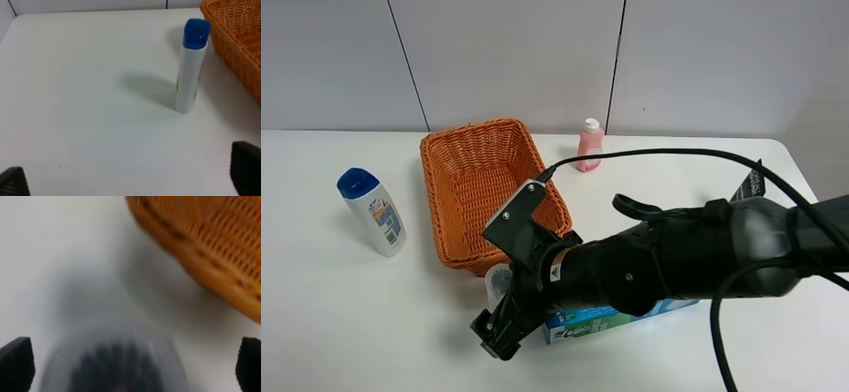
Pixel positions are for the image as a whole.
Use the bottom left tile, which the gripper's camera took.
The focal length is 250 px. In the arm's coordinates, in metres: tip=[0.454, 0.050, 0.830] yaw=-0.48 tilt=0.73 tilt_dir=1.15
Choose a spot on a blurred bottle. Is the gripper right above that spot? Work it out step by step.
Blurred bottle: pixel (114, 359)
Where the gripper would land: (135, 366)
Gap right in the image ≈ -0.018 m
Gap up in the image ≈ 0.005 m
Image right, in the arm's axes = (cos(yaw), sin(yaw)) = (cos(-0.48), sin(-0.48)) = (0.887, -0.462)
Image up, in the arm's axes = (-sin(yaw), cos(yaw)) = (0.462, 0.887)
Move = gap right × image right + gap up × image up = -0.018 × (0.887, -0.462) + 0.005 × (0.462, 0.887) = (-0.014, 0.013) m
Target = tip + move = (0.454, 0.050) + (-0.014, 0.013) = (0.440, 0.063) m
Distance to move = √((-0.014)² + 0.013²) = 0.019 m
Lined up (within 0.02 m)? 0.019 < 0.02, so yes
